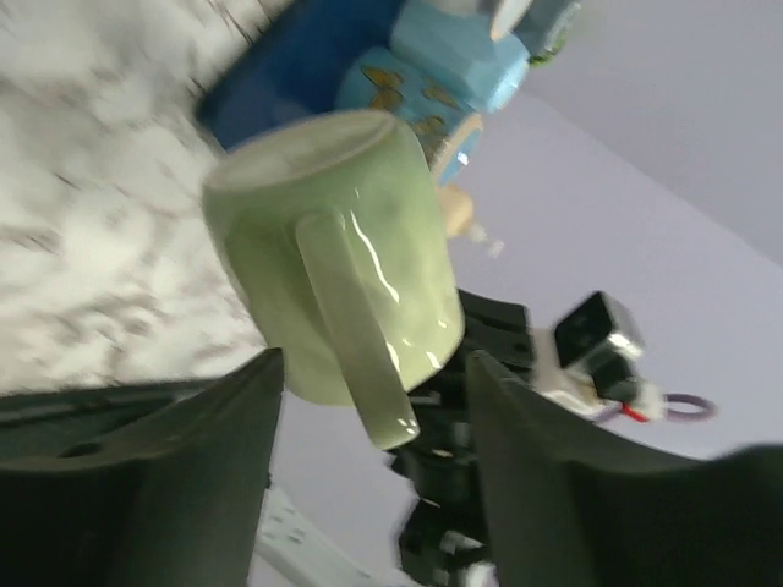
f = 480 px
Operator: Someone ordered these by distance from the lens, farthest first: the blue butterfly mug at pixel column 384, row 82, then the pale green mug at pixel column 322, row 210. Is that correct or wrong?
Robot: Correct
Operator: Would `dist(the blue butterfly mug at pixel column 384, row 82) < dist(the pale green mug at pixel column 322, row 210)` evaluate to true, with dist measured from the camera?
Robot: No
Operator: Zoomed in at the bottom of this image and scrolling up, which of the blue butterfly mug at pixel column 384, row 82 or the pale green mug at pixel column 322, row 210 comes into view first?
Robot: The pale green mug
